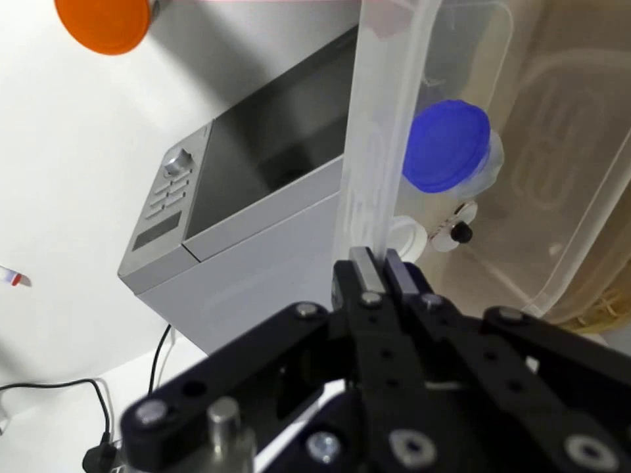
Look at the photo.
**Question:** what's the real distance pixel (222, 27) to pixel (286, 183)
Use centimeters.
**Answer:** About 26cm.

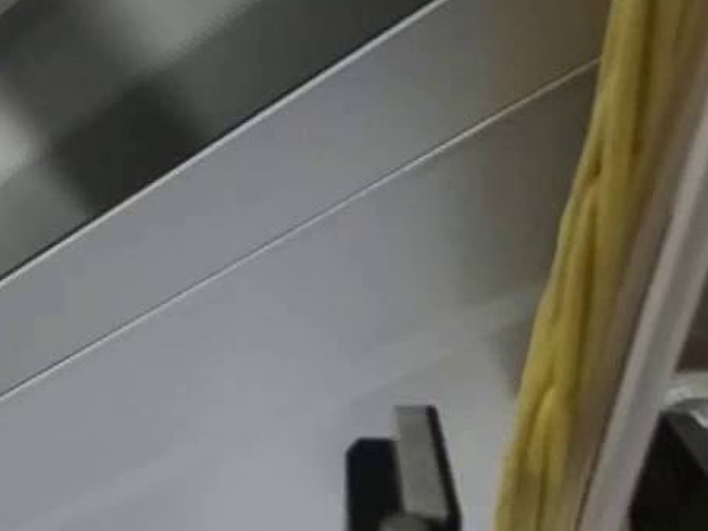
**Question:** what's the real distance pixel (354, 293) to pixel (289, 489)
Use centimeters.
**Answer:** About 7cm.

